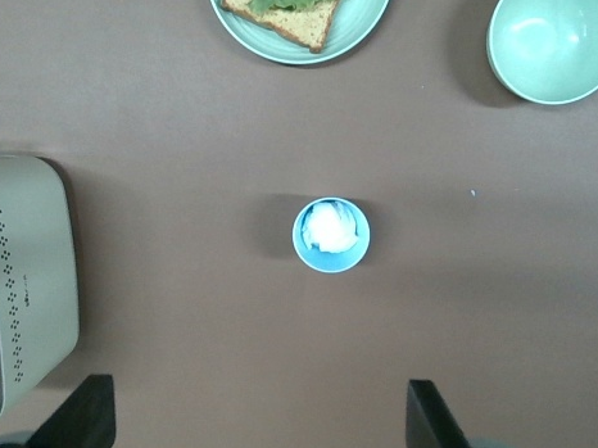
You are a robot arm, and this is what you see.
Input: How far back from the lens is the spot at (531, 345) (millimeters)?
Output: 599 millimeters
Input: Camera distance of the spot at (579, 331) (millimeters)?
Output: 595 millimeters
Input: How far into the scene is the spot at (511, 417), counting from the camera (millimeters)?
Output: 616 millimeters
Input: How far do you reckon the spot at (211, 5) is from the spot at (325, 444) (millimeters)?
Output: 540 millimeters
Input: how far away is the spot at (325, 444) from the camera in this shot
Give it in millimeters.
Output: 627 millimeters
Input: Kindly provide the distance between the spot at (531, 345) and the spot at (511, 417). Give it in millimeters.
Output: 96 millimeters
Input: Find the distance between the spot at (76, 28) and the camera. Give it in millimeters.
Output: 545 millimeters
